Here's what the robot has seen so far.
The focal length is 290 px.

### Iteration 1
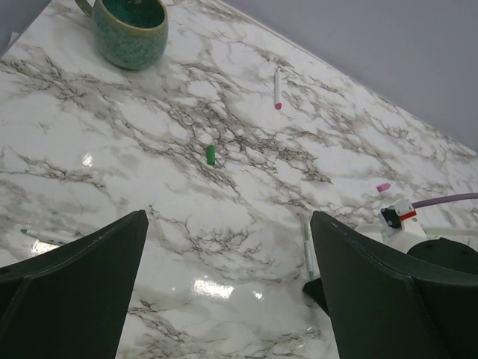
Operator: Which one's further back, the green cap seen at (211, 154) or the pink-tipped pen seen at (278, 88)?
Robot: the pink-tipped pen
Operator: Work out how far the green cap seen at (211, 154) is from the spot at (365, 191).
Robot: 32.8 cm
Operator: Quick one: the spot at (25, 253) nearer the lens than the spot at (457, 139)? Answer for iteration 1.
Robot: yes

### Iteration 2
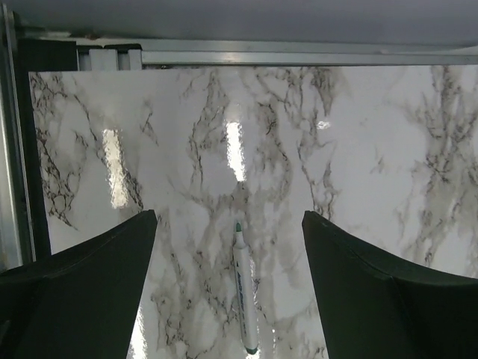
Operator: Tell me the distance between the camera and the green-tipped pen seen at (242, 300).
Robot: 24.7 cm

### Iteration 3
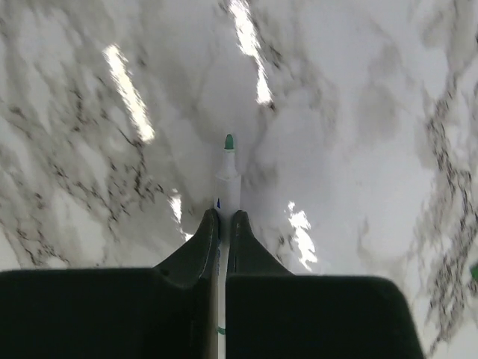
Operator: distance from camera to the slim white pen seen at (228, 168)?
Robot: 14.1 cm
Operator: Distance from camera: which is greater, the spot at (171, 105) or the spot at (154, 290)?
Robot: the spot at (171, 105)

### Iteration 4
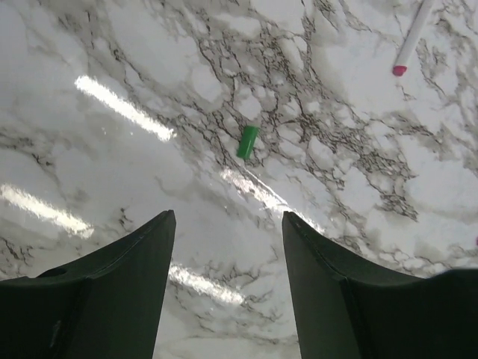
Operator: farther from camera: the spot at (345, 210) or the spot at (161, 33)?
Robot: the spot at (345, 210)
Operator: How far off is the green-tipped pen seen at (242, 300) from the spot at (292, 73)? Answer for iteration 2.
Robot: 19.4 cm
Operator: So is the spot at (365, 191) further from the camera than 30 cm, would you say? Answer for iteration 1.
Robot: yes
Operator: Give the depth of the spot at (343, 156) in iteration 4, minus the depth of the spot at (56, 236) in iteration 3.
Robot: 16.1 cm
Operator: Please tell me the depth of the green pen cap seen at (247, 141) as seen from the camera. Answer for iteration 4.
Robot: 27.3 cm
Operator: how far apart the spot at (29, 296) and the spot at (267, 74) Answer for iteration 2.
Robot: 21.9 cm
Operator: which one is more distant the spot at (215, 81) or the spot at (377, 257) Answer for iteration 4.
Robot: the spot at (377, 257)
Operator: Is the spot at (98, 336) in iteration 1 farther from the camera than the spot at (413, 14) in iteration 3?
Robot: no
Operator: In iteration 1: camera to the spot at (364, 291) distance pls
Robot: 8.7 cm
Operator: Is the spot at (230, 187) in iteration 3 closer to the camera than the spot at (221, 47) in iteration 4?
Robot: yes
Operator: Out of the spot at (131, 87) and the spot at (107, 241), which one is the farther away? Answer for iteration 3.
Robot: the spot at (107, 241)
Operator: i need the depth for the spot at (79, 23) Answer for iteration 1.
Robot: 45.8 cm
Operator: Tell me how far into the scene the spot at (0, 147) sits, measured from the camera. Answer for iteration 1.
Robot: 34.5 cm
